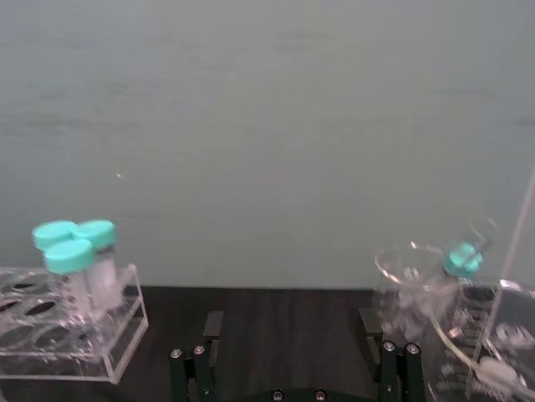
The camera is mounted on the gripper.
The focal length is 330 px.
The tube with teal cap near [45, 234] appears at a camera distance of 28.4cm.
